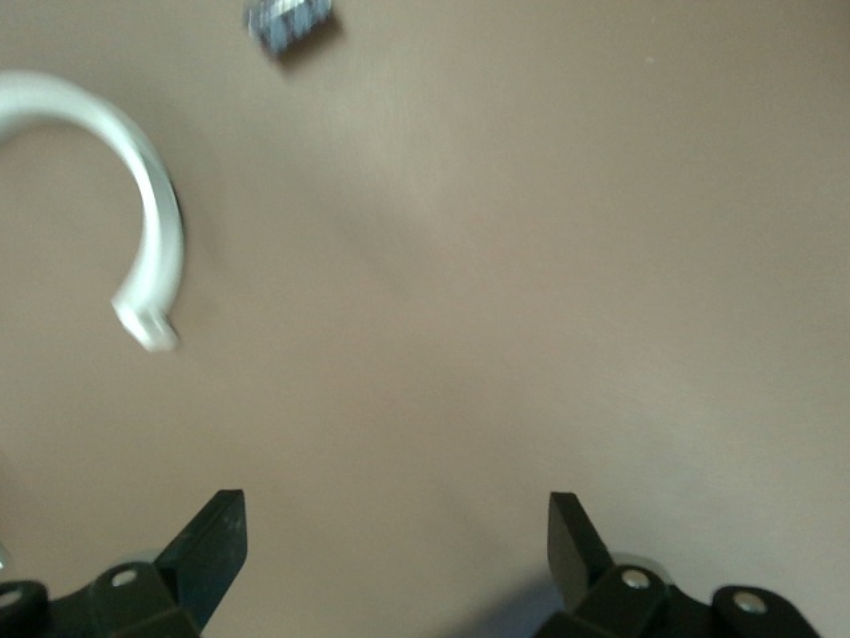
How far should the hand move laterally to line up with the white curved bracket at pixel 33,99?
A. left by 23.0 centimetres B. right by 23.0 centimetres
A. left by 23.0 centimetres
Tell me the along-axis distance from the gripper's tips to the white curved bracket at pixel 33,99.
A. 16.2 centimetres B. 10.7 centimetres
A. 16.2 centimetres
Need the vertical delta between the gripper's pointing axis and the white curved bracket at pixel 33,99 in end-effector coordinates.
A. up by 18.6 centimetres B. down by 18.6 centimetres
A. up by 18.6 centimetres
